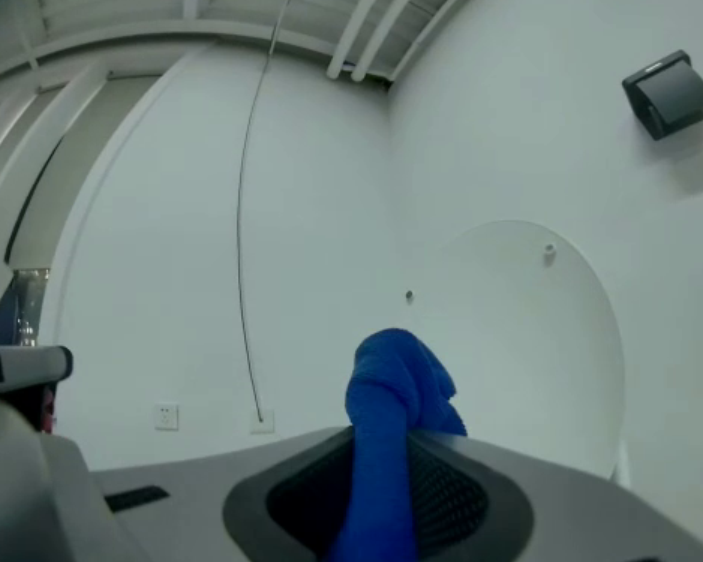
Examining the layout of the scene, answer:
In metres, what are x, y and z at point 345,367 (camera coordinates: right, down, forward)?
(-0.029, 0.344, 0.856)

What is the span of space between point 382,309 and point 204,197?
2.993ft

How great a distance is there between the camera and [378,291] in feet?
3.33

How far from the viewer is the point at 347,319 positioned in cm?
92.4

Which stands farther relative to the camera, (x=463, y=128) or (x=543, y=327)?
(x=463, y=128)

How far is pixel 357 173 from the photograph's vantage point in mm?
1212

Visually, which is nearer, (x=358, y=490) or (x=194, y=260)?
(x=358, y=490)

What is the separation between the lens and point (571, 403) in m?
0.14

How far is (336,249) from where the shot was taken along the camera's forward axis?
101.4 cm

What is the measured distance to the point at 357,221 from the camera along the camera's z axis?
3.619ft

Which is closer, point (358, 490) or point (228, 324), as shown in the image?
point (358, 490)

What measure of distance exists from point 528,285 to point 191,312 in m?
0.95

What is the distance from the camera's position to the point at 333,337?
88.1 cm

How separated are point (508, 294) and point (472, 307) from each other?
59mm

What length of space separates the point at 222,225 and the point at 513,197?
1.02 m

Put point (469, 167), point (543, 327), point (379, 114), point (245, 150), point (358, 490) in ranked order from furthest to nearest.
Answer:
point (379, 114) > point (245, 150) > point (469, 167) > point (543, 327) > point (358, 490)

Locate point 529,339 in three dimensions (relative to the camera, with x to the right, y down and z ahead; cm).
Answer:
(21.3, 6.4, 21.6)

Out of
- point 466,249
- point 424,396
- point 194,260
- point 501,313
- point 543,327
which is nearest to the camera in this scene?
point 424,396

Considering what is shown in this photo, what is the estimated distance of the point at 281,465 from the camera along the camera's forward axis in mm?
59

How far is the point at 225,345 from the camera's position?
74.1cm

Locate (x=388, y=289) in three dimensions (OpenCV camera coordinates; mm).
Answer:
(173, 40, 1037)

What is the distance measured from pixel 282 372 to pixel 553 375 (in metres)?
0.80

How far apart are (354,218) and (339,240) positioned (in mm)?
157
